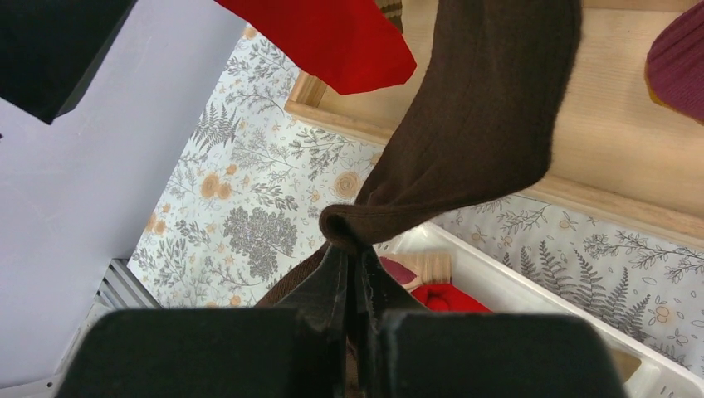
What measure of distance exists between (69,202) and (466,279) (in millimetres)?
676

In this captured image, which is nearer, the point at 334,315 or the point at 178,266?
the point at 334,315

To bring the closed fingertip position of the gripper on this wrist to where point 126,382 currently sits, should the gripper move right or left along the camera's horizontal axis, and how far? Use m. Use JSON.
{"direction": "left", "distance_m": 0.018}

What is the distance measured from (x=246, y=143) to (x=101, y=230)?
350 mm

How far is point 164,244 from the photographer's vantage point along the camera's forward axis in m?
0.657

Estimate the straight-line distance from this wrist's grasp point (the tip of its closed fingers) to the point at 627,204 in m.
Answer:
0.277

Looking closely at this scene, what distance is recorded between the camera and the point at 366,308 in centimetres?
7.9

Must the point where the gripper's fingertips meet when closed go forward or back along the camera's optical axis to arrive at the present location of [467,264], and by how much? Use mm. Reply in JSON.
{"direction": "forward", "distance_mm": 244}

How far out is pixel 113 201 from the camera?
2.247 feet

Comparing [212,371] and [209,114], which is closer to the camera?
[212,371]

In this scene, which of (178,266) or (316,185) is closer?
(316,185)

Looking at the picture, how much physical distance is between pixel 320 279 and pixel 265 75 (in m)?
0.603

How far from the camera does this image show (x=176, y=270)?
0.626 meters

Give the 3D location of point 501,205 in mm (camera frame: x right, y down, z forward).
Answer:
(162, 2, 397)

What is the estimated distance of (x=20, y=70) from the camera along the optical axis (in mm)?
108

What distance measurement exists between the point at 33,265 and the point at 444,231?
705mm

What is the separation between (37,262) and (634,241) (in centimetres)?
87.8

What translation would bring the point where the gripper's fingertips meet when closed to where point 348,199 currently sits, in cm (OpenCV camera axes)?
(-0.9, -2.4, 34.2)

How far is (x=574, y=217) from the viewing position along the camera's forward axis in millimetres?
363

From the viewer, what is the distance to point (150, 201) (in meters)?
0.728

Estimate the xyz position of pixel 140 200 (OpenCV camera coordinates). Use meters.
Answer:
(-0.437, -0.006, 0.726)

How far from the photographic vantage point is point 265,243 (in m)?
0.544

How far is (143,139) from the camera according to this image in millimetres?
681

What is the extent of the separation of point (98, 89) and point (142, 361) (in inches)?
28.45

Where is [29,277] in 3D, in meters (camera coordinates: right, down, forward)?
(-0.575, 0.131, 0.626)

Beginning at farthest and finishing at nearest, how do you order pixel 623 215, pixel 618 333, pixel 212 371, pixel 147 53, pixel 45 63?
1. pixel 147 53
2. pixel 623 215
3. pixel 618 333
4. pixel 45 63
5. pixel 212 371

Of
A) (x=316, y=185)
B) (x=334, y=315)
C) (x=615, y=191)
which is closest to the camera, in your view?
(x=334, y=315)
